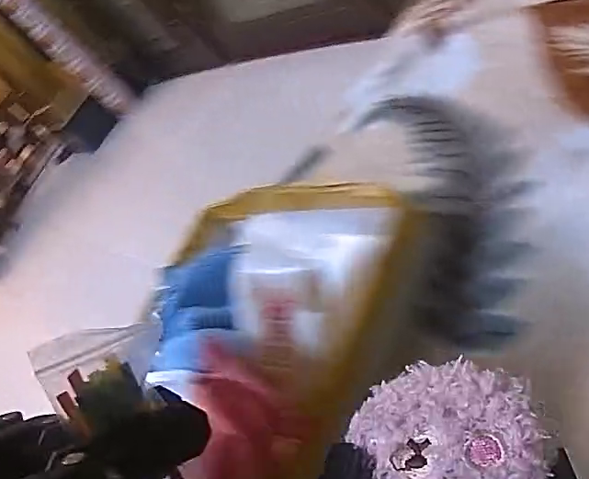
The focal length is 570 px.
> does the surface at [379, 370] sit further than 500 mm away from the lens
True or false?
False.
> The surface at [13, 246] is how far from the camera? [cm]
It's about 274.4 cm away.
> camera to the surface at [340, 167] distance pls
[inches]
Close to 14.8 in.
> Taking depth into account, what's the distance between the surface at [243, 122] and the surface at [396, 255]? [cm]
142.1 cm or so.
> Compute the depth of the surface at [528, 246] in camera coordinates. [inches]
9.7 in from the camera.
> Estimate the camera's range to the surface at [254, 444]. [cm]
Estimated at 21.4 cm.
